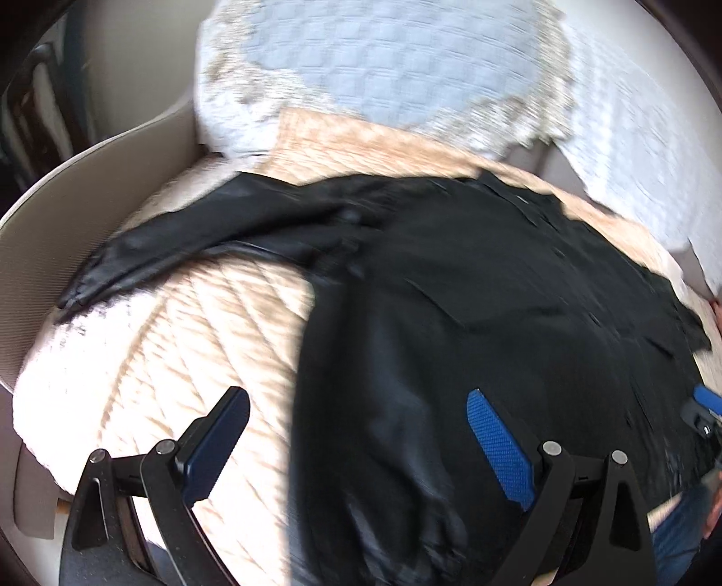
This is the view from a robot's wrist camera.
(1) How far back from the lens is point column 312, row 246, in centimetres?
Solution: 19.9 centimetres, roughly.
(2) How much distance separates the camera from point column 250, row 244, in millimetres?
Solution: I'd estimate 193 millimetres.
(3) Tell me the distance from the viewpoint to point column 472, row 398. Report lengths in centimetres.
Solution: It's roughly 10.5 centimetres from the lens.
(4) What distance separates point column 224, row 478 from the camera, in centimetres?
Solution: 11.4 centimetres from the camera.
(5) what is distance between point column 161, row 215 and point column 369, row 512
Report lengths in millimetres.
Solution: The distance is about 318 millimetres.
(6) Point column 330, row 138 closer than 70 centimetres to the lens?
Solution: Yes
